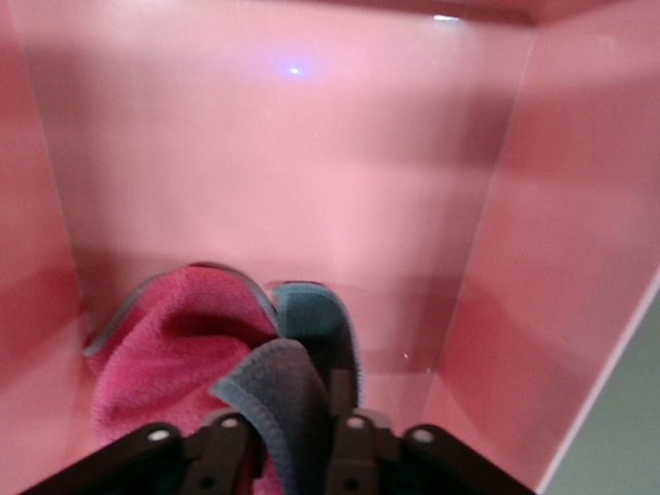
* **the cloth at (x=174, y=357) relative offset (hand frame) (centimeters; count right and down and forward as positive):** -6.3, -0.6, +2.5
